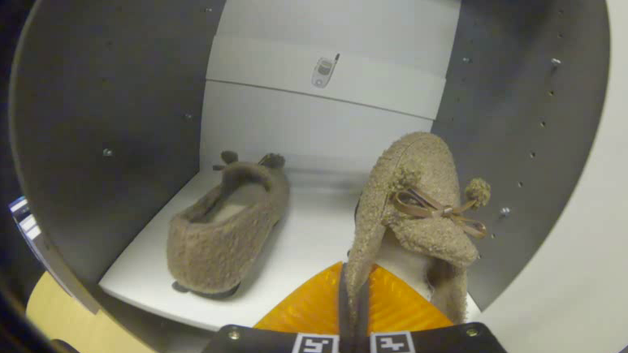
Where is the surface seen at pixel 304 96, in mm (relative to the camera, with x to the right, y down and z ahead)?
(-16, -126, 356)

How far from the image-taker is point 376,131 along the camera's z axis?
0.375 meters

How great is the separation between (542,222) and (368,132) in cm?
27.6

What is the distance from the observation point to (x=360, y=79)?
13.54 inches

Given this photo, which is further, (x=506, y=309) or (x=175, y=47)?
(x=175, y=47)

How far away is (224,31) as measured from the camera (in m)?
0.312

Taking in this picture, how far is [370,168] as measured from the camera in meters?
0.400

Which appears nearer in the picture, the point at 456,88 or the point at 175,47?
the point at 175,47

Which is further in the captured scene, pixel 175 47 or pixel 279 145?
pixel 279 145

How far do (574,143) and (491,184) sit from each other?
4.14 inches

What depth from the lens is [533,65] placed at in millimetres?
158

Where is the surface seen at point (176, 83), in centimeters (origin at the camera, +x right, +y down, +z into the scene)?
(-16.3, -11.7, 26.1)

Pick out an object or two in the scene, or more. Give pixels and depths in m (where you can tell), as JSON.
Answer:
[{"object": "white shelf", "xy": [301, 247], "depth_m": 0.270}, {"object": "shoe cabinet", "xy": [106, 83]}]

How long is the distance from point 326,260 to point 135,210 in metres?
0.202

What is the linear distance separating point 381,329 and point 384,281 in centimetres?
4.1

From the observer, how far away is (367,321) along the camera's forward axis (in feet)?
0.280

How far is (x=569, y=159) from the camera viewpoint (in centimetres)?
12.3

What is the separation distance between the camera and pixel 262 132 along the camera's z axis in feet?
1.238
